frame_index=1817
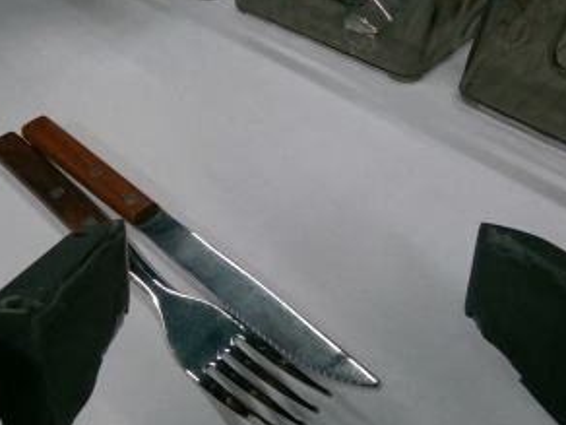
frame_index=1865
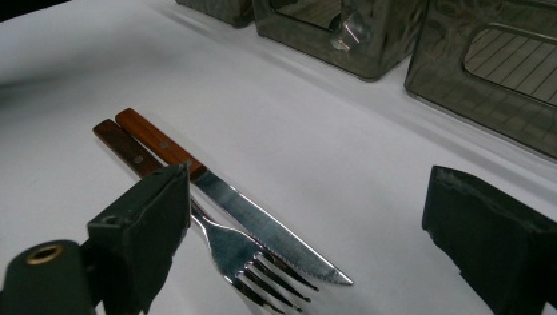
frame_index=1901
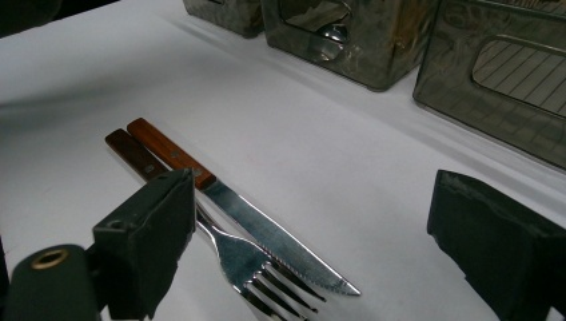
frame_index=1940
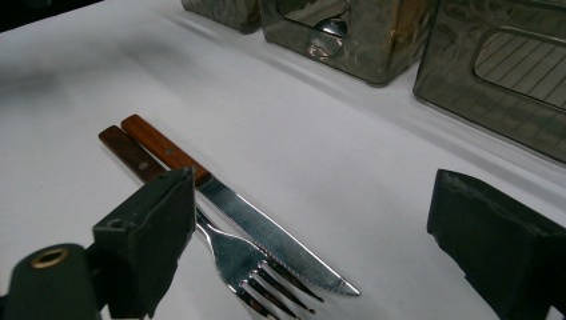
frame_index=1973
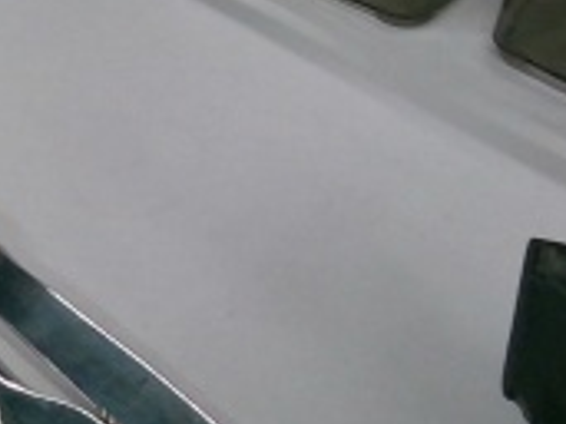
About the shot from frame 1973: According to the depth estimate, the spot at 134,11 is 25.2 cm from the camera.
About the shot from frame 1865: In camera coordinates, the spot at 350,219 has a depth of 15.6 cm.
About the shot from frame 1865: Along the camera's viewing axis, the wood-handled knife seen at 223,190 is 17.5 cm out.
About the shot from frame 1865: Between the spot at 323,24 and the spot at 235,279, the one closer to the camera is the spot at 235,279.
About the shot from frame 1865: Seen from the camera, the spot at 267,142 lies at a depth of 20.2 cm.
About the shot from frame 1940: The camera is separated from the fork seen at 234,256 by 14.8 cm.
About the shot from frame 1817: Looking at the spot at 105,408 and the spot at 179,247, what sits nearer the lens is the spot at 105,408.
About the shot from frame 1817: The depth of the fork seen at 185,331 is 14.4 cm.
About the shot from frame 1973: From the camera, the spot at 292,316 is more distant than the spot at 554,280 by 8.1 cm.
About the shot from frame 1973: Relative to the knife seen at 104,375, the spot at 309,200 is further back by 3.4 cm.
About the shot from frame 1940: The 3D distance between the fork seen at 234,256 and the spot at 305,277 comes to 3.7 cm.
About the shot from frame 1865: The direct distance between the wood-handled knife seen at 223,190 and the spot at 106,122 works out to 11.6 cm.
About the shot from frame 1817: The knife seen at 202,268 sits 15.9 cm from the camera.
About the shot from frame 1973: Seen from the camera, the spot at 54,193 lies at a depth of 19.8 cm.
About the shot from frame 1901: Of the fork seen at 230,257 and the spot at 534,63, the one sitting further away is the spot at 534,63.
